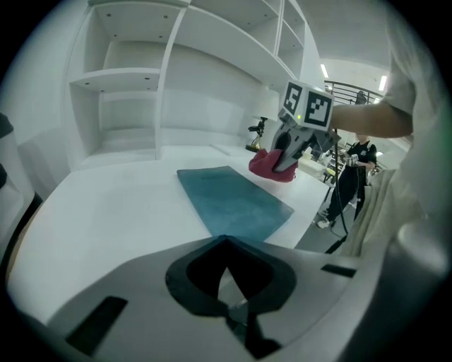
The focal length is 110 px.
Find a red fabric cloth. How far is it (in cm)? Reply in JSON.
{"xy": [264, 161], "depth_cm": 22.3}
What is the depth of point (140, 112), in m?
0.356
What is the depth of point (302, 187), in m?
0.321
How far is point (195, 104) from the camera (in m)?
0.479
